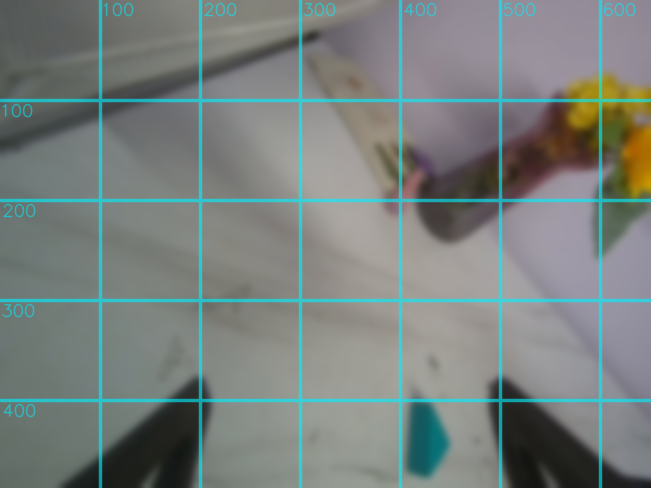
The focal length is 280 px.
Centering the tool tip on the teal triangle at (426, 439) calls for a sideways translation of 73mm right.
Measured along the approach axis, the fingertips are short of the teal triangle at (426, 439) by 98mm.
